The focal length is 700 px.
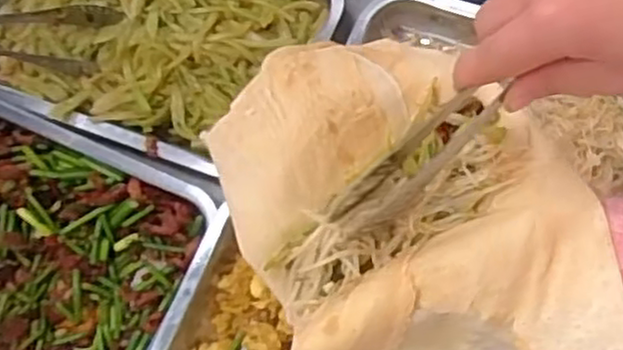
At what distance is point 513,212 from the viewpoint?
362 millimetres

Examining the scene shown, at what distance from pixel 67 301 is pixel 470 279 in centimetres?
37.3

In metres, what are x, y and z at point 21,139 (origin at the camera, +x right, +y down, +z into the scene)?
(-0.229, -0.033, 0.641)

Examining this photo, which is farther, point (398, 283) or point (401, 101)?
point (401, 101)

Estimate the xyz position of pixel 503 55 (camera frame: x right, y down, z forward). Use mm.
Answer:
(84, -52, 295)

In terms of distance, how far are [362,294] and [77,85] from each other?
0.378 m

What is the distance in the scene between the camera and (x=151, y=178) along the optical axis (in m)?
0.604

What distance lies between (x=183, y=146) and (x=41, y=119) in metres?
0.116

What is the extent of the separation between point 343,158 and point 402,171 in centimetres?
3.4

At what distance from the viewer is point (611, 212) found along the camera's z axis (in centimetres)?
35.4

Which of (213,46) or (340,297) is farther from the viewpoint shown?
(213,46)

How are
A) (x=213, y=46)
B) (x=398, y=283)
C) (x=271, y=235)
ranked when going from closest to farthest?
(x=398, y=283)
(x=271, y=235)
(x=213, y=46)

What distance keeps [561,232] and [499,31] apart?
0.388 ft

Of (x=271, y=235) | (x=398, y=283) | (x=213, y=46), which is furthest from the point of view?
(x=213, y=46)

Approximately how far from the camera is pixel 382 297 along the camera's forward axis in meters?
0.353

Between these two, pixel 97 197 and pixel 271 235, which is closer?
pixel 271 235

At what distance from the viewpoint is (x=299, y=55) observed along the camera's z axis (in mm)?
392

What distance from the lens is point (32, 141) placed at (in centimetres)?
63.8

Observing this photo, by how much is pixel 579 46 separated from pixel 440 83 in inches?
5.28

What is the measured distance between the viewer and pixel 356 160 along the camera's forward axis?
0.397 m

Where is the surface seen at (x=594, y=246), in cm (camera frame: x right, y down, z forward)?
(14.6, 3.8, 34.4)

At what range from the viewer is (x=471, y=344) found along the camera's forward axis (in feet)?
1.253

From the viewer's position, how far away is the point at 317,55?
15.66 inches
